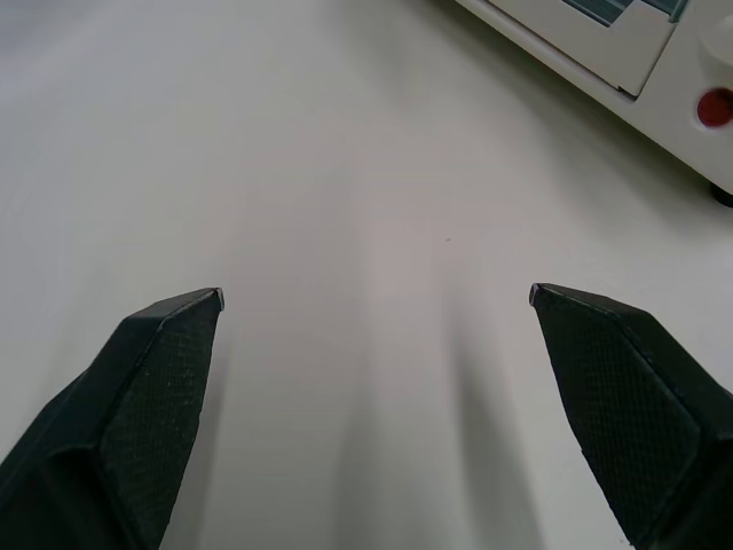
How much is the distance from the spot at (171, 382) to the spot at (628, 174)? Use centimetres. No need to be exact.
20 cm
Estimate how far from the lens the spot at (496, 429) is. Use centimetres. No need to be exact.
13 cm
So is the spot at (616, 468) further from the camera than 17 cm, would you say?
nope
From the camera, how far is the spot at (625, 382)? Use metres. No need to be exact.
0.07 m
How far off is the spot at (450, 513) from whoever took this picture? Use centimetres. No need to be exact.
12 cm
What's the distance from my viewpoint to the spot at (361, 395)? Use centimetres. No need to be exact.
14 cm
